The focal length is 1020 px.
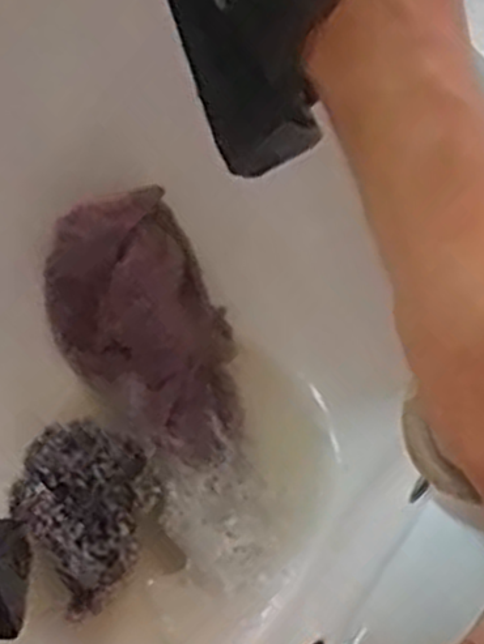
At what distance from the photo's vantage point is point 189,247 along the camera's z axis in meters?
0.553

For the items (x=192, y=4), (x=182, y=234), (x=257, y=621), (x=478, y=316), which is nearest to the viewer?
(x=478, y=316)

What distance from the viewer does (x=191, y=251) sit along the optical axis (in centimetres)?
55.3

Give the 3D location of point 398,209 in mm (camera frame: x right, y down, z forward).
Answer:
(47, -33, 308)

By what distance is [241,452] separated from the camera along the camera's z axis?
20.64 inches

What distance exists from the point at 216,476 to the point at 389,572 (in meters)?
0.101

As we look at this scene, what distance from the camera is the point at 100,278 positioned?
52.1 centimetres

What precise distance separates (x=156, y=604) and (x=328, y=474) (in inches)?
4.37

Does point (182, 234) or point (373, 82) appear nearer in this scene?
point (373, 82)

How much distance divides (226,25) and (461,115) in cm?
10.0

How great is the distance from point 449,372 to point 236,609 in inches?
9.13

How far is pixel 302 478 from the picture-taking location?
52.2 centimetres

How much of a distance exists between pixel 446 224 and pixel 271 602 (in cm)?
25.8

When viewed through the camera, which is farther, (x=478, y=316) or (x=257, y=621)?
(x=257, y=621)

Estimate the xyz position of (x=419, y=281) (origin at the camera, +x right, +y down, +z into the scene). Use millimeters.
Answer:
(53, -12, 307)

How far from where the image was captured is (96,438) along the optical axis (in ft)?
1.663

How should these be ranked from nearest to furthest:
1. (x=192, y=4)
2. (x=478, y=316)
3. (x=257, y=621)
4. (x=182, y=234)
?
(x=478, y=316) → (x=192, y=4) → (x=257, y=621) → (x=182, y=234)

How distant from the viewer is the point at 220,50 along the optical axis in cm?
36.9

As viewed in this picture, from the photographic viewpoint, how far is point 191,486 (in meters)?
0.516

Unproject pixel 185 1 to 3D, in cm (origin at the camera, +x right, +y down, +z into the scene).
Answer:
(-2.0, -11.2, 37.9)

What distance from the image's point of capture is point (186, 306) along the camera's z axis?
1.746 ft

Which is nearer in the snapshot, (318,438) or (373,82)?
(373,82)

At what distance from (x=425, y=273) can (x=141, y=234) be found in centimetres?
24.8
